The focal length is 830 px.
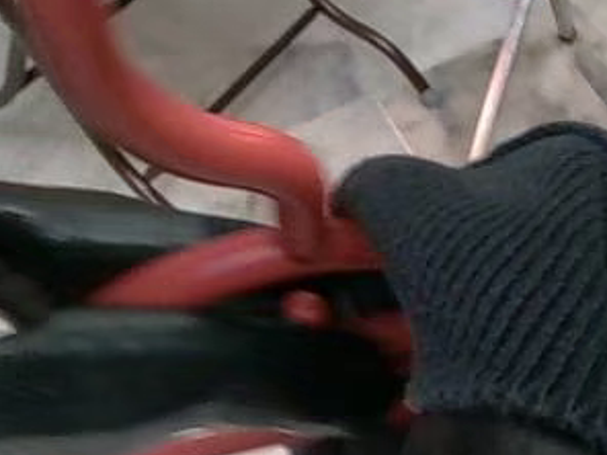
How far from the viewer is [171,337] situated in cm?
12.3

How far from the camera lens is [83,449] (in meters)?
0.131

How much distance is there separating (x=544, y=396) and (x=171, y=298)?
3.20 inches

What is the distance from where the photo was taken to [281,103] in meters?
1.271

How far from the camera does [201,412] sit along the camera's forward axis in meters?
0.123

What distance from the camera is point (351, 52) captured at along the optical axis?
1333 millimetres

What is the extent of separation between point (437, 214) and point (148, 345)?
6.2cm

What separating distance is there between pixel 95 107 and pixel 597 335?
0.167 feet

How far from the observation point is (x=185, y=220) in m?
0.146

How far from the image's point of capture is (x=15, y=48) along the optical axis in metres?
1.070

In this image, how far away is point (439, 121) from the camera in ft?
4.026

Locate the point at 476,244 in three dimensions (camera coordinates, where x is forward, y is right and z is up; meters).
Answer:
(0.069, 0.015, -0.001)

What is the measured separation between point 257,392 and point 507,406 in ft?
0.228

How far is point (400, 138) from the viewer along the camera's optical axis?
1.211 meters

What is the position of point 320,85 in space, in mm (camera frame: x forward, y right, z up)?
(1291, 30, 219)

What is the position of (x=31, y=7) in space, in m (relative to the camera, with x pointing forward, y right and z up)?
(0.075, -0.023, 0.019)
